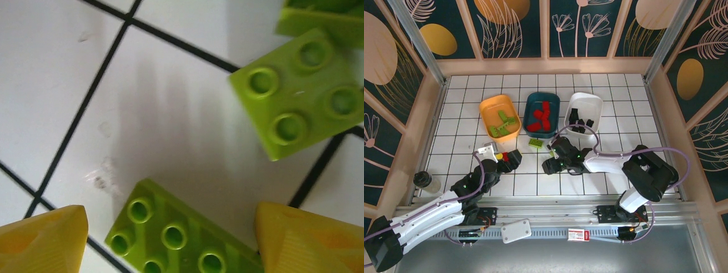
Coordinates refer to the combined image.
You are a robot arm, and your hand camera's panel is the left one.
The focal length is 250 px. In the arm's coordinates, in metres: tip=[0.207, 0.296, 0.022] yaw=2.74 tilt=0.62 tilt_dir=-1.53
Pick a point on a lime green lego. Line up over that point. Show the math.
Lime green lego: at (177, 232)
Going straight down, the gripper lands at: (171, 214)
Offset right in the image ≈ 0.002 m
Offset up in the image ≈ -0.007 m
Image right, in the arm's axes = (cos(yaw), sin(yaw)) = (cos(2.74), sin(2.74)) = (-0.920, 0.391)
Image up, in the arm's axes = (-sin(yaw), cos(yaw)) = (-0.391, -0.920)
Move = offset right * image right + offset up * image up = 0.002 * (-0.920, 0.391) + (-0.007) * (-0.391, -0.920) = (0.001, 0.007) m
New position = tip + move = (0.207, 0.296) + (0.001, 0.007) = (0.208, 0.303) m
Distance to move = sqrt(0.001^2 + 0.007^2) = 0.007 m
Lined up to begin with (within 0.02 m)? 0.007 < 0.02, so yes
